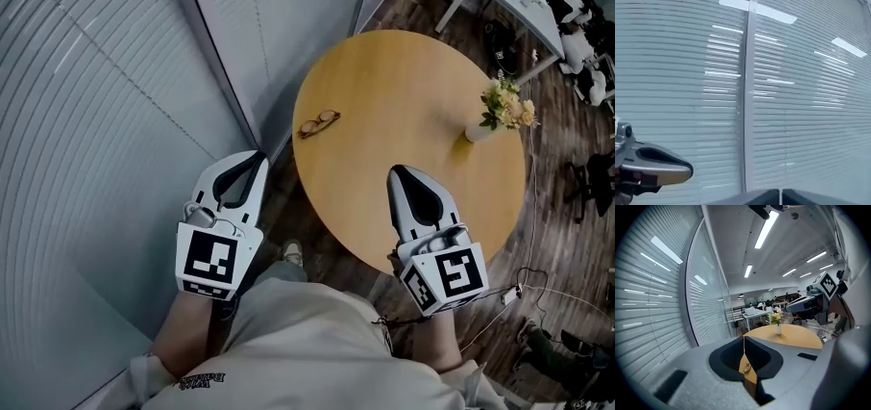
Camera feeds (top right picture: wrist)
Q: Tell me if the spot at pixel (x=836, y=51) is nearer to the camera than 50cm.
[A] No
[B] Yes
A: A
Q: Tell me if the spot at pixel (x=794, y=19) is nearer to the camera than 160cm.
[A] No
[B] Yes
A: B
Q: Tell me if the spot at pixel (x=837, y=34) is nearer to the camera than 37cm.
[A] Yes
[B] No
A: B
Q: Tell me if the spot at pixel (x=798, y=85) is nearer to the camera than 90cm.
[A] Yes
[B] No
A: A
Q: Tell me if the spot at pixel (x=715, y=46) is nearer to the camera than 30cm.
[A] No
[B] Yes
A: A
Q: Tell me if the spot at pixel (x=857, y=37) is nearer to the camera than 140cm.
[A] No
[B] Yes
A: B
